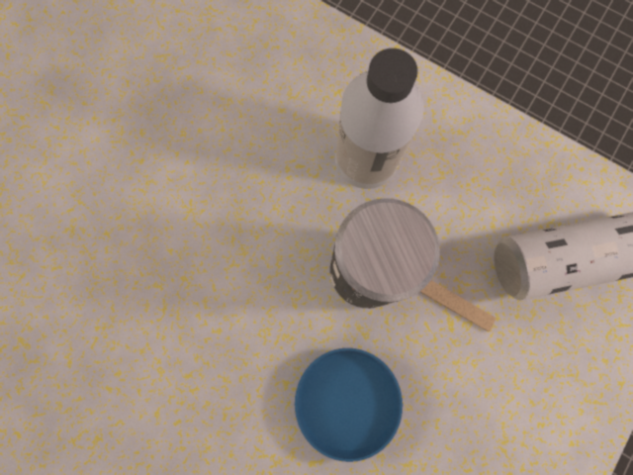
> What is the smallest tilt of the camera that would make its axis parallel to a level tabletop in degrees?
79 degrees
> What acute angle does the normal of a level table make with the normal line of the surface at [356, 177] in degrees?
90 degrees
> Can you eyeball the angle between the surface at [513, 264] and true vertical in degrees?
1 degree
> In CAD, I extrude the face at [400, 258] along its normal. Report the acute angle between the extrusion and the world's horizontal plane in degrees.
90 degrees
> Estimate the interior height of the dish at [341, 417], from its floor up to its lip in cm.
1.4 centimeters
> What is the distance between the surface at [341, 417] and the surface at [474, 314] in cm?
14.2 centimeters
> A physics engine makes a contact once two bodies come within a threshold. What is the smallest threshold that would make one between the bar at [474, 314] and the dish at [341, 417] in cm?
6.9 centimeters
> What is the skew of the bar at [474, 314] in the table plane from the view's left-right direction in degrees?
31 degrees
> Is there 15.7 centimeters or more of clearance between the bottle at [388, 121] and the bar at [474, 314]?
nope
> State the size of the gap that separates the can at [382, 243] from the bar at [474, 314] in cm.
1.4 centimeters
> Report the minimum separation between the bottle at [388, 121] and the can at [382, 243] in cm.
4.3 centimeters
